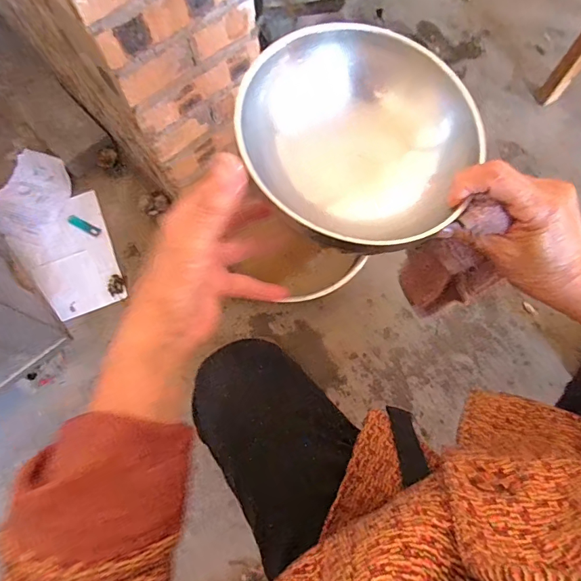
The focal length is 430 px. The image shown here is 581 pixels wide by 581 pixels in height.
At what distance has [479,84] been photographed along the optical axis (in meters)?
1.04

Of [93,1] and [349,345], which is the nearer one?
[93,1]

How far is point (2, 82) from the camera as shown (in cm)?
115.5

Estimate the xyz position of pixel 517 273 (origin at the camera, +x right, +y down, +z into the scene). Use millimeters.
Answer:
(163, -11, 303)

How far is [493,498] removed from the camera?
244 millimetres

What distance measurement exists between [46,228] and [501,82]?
3.573ft

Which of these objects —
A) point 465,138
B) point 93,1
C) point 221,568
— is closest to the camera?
point 465,138

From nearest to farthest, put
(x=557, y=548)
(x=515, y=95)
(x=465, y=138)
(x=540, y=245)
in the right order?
(x=557, y=548), (x=540, y=245), (x=465, y=138), (x=515, y=95)

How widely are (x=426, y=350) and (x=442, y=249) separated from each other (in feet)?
1.75

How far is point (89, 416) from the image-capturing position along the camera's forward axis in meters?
0.26

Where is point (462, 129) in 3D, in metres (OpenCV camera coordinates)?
(0.124, -0.115, 0.312)

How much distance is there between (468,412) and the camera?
48.5cm

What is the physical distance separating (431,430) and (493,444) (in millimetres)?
338

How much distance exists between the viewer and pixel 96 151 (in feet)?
3.17

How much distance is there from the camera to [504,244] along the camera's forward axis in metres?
0.30

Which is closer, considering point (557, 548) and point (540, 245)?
point (557, 548)

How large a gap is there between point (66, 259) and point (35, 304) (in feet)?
0.78

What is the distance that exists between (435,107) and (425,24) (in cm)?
94.5

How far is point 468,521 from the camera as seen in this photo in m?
0.22

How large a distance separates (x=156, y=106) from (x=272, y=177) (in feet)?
1.48

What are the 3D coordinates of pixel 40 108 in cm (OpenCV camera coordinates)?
(-62.0, -45.2, 112.8)

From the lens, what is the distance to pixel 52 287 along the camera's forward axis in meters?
0.92

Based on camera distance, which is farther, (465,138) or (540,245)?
(465,138)
